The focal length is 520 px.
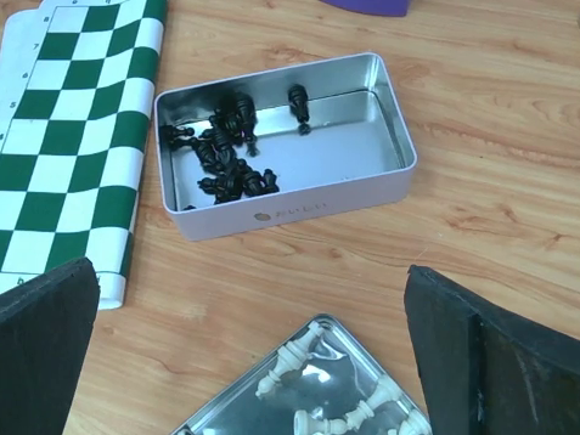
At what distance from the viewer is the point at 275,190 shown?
16.65 inches

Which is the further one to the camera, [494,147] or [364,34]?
[364,34]

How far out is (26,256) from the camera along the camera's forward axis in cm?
41.7

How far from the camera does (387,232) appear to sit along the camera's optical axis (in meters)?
0.415

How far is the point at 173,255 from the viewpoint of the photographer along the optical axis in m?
0.415

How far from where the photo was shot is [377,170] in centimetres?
44.0

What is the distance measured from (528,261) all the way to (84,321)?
35.3cm

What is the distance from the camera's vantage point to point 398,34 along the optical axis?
502 millimetres

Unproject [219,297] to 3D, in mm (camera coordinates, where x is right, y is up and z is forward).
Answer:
(-54, -61, 398)

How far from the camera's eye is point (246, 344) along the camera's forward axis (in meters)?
0.382

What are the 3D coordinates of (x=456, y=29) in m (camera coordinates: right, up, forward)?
(0.159, 0.180, 0.502)

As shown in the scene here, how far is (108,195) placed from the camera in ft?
1.374

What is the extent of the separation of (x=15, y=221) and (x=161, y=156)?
14.4cm

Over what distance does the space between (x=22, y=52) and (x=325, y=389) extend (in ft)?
1.441

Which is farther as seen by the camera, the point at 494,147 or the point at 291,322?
the point at 494,147

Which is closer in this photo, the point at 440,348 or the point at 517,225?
the point at 440,348

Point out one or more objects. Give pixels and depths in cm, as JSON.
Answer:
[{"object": "deeper tin", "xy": [307, 209], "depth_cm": 40.7}, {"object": "board", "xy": [63, 141], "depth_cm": 46.4}]

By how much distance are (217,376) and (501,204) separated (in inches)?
10.14
